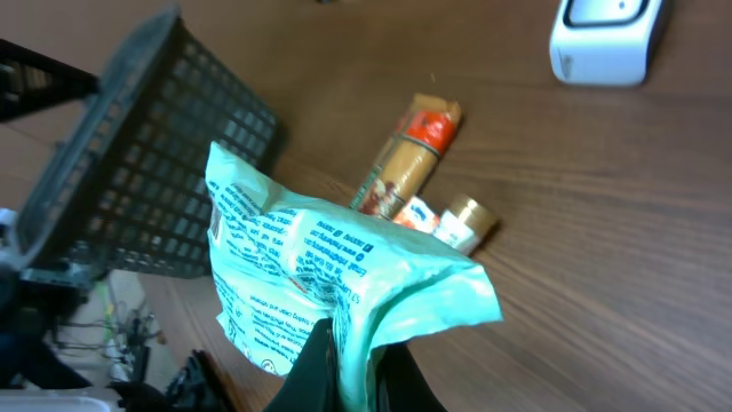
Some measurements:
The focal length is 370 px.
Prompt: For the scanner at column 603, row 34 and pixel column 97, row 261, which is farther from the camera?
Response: Pixel column 97, row 261.

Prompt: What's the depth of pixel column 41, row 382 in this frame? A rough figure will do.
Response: Approximately 38 cm.

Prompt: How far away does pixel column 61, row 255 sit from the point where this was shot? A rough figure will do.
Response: Approximately 49 cm.

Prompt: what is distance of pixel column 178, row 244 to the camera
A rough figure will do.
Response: Approximately 61 cm.

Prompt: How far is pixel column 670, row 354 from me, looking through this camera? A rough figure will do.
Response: Approximately 29 cm.

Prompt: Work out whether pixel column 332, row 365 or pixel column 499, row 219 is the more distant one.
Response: Pixel column 499, row 219.

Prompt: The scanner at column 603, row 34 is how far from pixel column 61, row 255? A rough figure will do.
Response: Approximately 69 cm.

